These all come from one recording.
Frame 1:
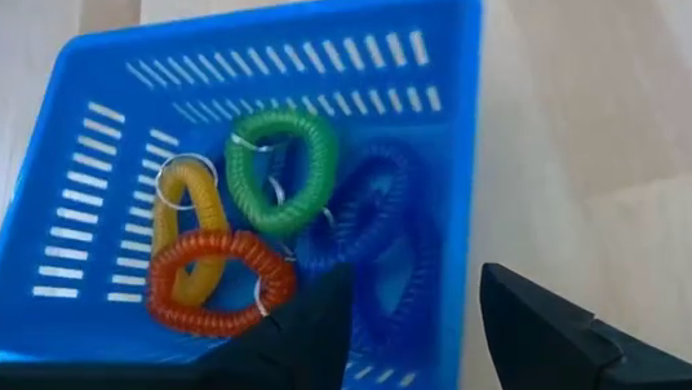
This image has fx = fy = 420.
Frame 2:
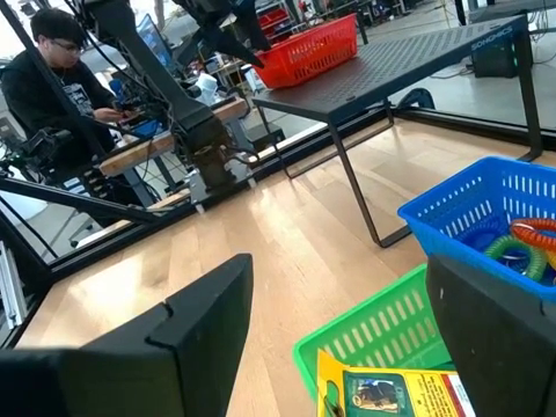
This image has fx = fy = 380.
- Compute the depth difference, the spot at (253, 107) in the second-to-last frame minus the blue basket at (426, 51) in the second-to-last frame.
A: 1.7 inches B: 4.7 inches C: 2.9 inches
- A
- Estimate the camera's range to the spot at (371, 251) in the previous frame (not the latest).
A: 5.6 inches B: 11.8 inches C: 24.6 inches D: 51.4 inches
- A
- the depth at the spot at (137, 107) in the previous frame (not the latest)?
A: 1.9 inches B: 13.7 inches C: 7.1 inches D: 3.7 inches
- C
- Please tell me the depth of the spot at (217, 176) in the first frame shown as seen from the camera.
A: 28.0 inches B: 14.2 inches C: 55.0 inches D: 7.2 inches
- D
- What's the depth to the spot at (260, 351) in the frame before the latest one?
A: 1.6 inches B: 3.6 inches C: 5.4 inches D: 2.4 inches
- D
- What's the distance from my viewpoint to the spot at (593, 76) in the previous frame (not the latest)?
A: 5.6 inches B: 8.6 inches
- A
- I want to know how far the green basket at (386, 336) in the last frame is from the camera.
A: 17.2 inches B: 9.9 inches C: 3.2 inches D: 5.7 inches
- B
